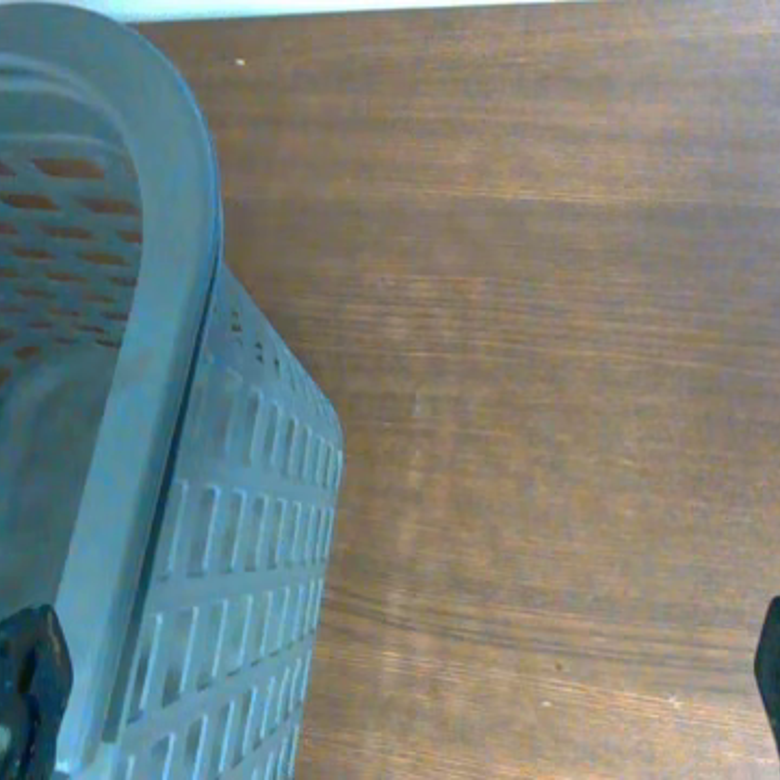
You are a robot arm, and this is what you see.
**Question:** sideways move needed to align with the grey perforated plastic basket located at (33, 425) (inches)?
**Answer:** From here, 9.8 inches left.

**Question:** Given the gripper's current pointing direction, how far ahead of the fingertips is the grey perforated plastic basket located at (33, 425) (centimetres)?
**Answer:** That'd be 32.4 centimetres.

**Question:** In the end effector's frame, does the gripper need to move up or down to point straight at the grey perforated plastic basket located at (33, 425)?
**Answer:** Move the gripper down.

